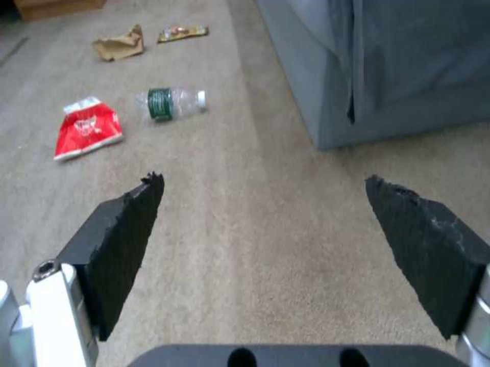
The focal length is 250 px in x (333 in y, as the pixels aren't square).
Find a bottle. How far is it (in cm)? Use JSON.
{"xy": [166, 103], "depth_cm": 64.6}
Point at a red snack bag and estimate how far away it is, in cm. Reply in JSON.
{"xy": [91, 126], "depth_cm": 63.2}
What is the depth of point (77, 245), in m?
0.069
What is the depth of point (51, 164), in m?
0.629
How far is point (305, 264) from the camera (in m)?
0.407
